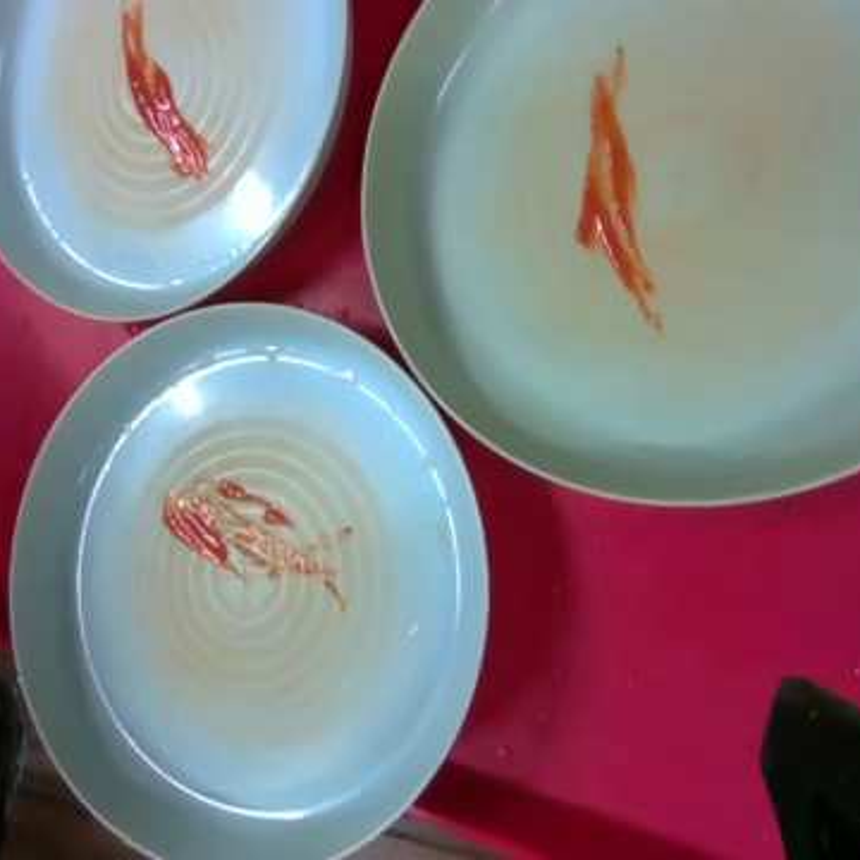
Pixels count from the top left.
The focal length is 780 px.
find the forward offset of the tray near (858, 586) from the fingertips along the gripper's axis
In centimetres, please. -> roughly 9.6 centimetres
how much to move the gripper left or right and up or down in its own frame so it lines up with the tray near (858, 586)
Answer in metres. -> right by 0.122 metres and down by 0.051 metres
